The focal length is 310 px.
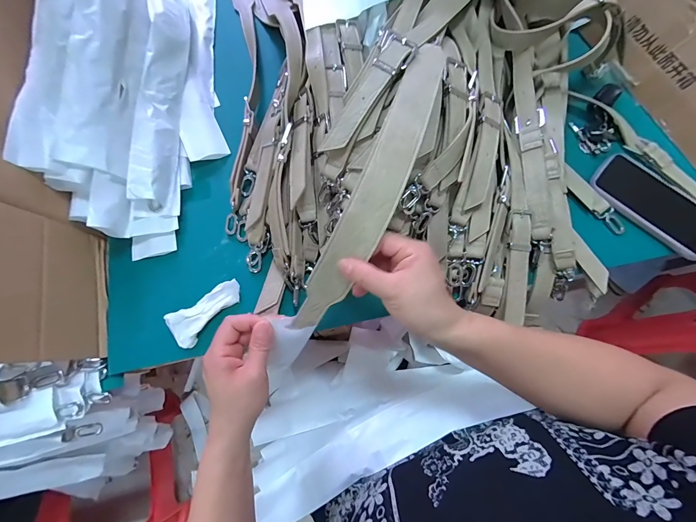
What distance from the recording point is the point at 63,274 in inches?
14.49

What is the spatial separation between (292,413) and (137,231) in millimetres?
351

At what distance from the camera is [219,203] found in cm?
44.6

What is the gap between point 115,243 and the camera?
428mm

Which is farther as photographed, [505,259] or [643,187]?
[643,187]

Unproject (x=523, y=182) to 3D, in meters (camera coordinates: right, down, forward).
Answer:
(0.229, -0.102, 0.407)

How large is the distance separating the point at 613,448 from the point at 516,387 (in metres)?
0.09

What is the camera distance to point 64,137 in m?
0.36

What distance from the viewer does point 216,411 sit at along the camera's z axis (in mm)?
284

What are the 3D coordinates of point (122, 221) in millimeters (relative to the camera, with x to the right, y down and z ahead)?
(-292, -52, 403)

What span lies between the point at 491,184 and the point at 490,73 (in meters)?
0.19

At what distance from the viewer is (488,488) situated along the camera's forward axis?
0.22 metres

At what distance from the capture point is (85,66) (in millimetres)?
388

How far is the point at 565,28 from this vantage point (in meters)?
0.48

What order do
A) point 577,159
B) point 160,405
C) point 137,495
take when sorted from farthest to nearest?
1. point 137,495
2. point 160,405
3. point 577,159

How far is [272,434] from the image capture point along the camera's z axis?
0.50 meters

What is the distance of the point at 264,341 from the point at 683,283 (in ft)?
4.89

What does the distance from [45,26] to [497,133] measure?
565 millimetres

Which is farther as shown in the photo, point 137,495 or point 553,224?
point 137,495

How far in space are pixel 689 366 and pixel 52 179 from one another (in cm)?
184.5

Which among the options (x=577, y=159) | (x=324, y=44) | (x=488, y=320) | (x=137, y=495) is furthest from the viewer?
(x=137, y=495)

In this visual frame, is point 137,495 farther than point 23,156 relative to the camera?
Yes

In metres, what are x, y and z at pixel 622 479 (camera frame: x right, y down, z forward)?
(0.165, 0.131, 0.187)
